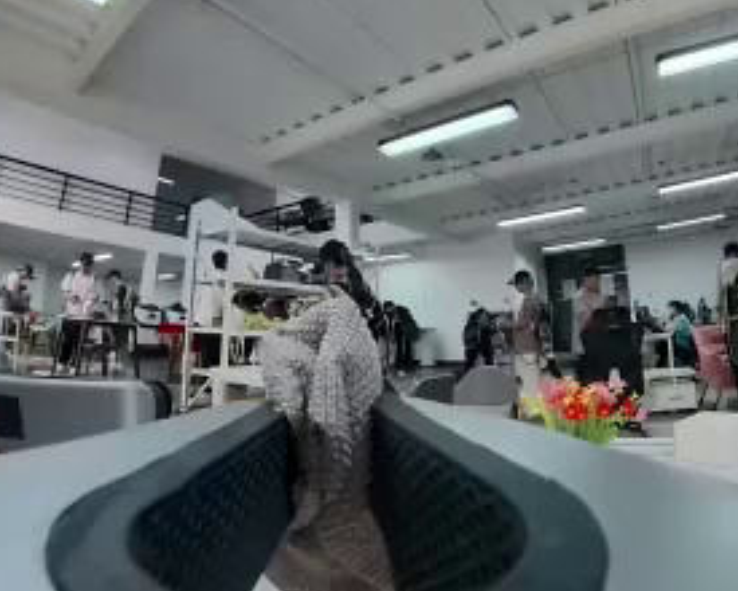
Question: Judging by depth only, is pixel <476, 162> nearer to the viewer than pixel <258, 14>?
Answer: No.

Question: How far apart, point to point, are pixel <594, 95> and pixel <385, 60>? I need it in meters.
Answer: ~1.99 m.

Question: Let me know the depth of pixel <696, 232>. I need it in meters.
Answer: ~5.16 m.

Question: Is pixel <589, 334> nearer to the camera than pixel <642, 175>, or the other way round?
Answer: Pixel <589, 334>.

Question: Compared with pixel <594, 95>, is pixel <385, 60> closer to the camera?
Answer: Yes.

Question: How far is pixel <642, 175> away from pixel <589, 334>? I need it in meters.
Answer: ~3.28 m.

Question: need distance pixel <258, 14> to pixel <696, 232>
I need it in meters.
Answer: ~6.45 m.

